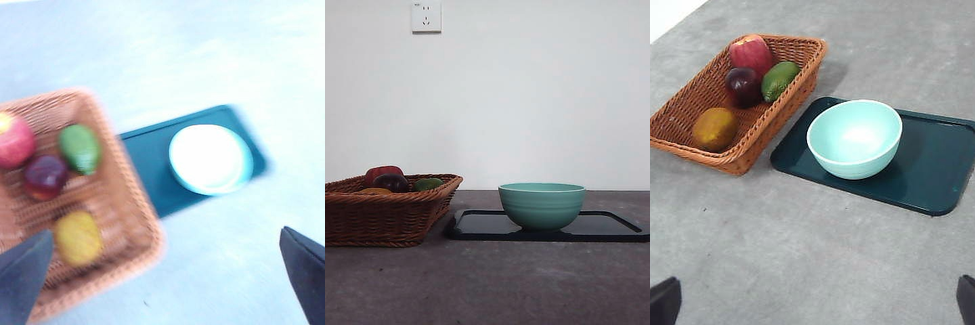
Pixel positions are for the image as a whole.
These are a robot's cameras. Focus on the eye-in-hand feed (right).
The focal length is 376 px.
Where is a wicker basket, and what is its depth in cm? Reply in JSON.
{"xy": [678, 132], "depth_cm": 60.1}
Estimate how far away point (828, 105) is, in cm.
60.4
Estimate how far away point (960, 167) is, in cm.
47.1
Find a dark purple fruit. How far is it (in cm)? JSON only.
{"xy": [744, 83], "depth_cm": 58.9}
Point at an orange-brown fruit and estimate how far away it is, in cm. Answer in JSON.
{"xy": [715, 127], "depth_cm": 54.0}
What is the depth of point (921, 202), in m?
0.449
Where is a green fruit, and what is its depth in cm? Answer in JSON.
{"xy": [779, 79], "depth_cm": 58.0}
